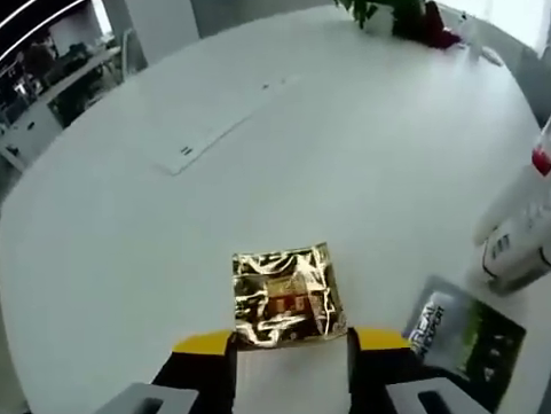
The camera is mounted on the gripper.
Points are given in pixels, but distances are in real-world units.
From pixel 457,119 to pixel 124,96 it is 79.9 centimetres.
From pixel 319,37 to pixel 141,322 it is 82.4 centimetres.
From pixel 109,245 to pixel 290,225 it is 22.7 centimetres.
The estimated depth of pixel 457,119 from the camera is 33.0 centimetres.
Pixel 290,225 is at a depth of 24.2 centimetres.
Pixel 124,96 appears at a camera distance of 53.8 centimetres.
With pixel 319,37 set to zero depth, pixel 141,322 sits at -42.7 centimetres.
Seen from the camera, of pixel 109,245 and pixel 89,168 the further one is pixel 89,168.
